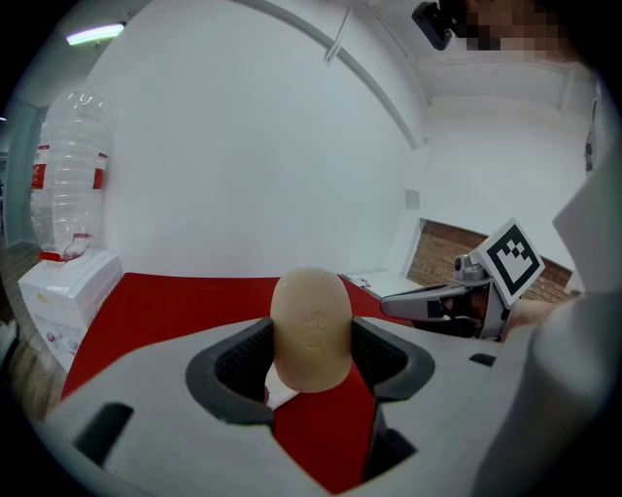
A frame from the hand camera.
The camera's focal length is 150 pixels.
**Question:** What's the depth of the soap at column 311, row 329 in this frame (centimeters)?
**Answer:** It's 9.5 cm away.

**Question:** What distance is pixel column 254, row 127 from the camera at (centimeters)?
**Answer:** It's 45.4 cm away.

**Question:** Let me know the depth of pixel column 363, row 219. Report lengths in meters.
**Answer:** I'd estimate 1.018 m.

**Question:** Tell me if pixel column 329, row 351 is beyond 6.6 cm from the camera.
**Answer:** yep

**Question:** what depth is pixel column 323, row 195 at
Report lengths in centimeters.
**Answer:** 74.8 cm.

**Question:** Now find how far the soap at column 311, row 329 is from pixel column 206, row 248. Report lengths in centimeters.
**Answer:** Around 57.6 cm.

